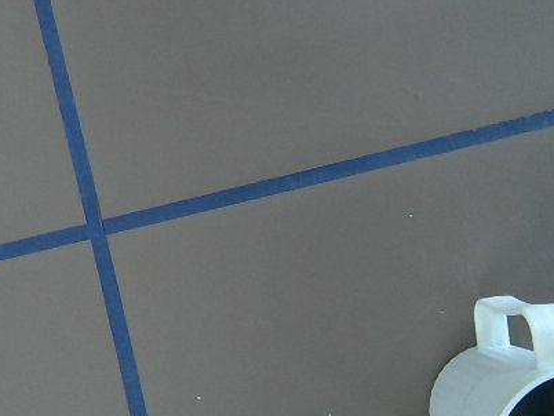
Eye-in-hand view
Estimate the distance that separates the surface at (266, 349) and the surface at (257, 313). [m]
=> Estimated: 0.022 m.
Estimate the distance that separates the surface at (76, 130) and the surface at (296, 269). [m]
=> Estimated: 0.158 m.
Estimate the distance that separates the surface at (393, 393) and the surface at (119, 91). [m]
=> Estimated: 0.247 m.
